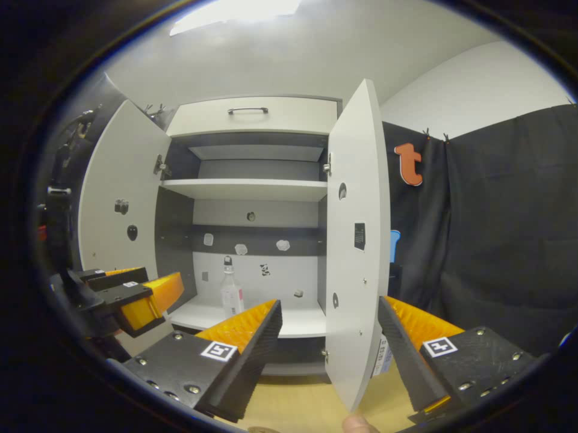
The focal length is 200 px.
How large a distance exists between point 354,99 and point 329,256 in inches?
14.98

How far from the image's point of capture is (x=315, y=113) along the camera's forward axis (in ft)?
1.540

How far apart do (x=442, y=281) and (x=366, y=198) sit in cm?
98.6

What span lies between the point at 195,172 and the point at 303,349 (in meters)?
0.872

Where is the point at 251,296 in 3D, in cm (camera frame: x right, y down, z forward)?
(-15.5, 34.5, 68.7)

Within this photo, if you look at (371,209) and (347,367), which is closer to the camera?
(371,209)

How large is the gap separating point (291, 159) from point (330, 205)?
0.368m

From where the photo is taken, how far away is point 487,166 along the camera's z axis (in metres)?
0.559

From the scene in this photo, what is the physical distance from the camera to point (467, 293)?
588mm

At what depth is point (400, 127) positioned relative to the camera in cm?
87.2

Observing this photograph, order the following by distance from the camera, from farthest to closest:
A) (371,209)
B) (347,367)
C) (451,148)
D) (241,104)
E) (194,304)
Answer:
(451,148)
(194,304)
(241,104)
(347,367)
(371,209)

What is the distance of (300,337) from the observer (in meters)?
0.433

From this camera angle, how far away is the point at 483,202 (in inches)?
23.07

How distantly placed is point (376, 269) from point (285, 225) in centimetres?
53.0

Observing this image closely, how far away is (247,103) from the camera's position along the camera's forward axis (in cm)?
46.5

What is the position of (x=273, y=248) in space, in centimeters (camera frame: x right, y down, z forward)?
(-5.9, 13.4, 71.0)

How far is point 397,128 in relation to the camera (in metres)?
0.870

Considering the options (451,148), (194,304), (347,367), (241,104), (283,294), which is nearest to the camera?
(347,367)

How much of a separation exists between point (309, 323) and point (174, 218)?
1.828 ft

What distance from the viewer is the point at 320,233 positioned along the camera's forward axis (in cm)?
64.1

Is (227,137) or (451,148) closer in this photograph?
(227,137)

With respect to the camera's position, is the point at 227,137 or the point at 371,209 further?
the point at 227,137

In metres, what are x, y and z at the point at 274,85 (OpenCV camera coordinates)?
(-0.221, -1.432, 1.481)
